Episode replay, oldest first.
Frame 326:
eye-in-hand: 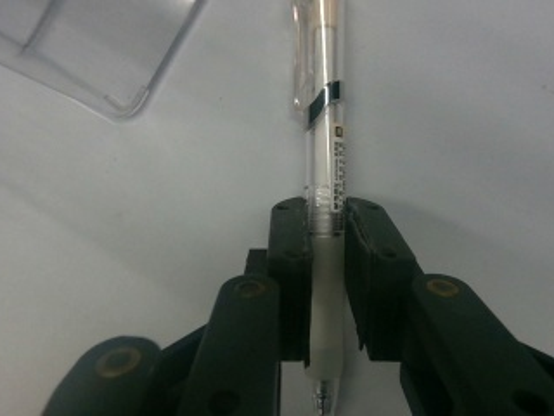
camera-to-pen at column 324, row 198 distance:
9.4 cm
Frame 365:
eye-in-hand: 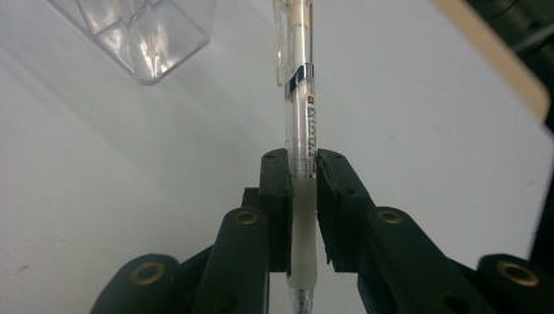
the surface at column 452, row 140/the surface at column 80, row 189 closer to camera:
the surface at column 80, row 189
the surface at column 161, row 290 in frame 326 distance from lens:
11.9 cm
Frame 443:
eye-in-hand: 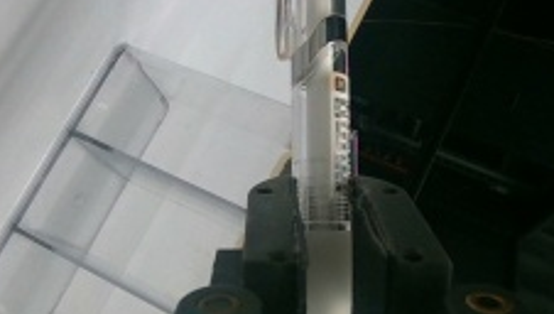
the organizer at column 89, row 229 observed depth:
24.0 cm
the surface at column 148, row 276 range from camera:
17.9 cm
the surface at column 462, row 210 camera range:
227.5 cm
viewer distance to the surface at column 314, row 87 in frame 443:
9.0 cm
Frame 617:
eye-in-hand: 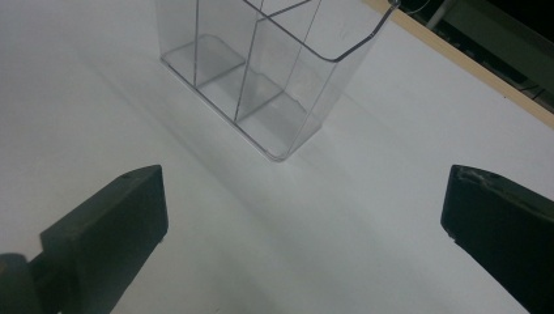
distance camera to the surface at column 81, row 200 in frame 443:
22.7 cm
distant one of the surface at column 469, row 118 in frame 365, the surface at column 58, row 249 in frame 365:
the surface at column 469, row 118 in frame 365
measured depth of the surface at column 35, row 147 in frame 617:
15.7 cm
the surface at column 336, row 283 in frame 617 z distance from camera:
15.8 cm
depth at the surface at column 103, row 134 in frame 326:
12.2 cm
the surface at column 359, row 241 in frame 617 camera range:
17.6 cm
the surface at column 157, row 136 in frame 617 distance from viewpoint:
18.0 cm
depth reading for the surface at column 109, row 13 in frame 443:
20.3 cm
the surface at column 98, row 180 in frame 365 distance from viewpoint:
15.3 cm
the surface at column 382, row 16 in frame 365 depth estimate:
28.4 cm
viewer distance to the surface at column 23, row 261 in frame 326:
12.6 cm
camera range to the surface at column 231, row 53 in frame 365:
20.8 cm
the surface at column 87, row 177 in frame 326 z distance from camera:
12.3 cm
